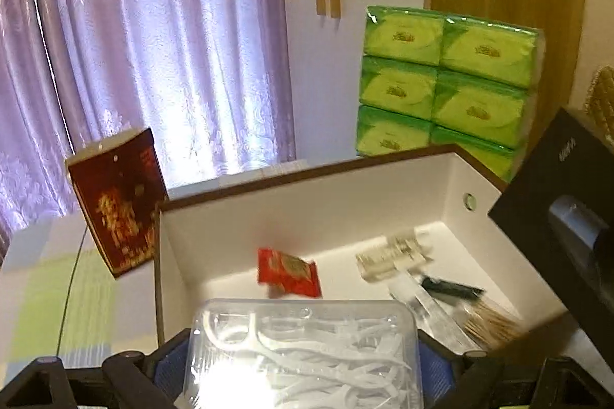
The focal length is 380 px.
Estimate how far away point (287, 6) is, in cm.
111.0
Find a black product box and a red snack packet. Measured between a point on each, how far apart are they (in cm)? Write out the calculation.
Black product box: at (576, 187), depth ≈ 15.0 cm
Red snack packet: at (285, 271), depth ≈ 39.3 cm
Offset across the image ≈ 16.1 cm
Depth offset = 39.3 − 15.0 = 24.3 cm
Distance = √(offset across the image² + depth offset²) = √(16.1² + 24.3²) = 29.1 cm
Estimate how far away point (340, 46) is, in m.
0.879
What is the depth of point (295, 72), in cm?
124.1
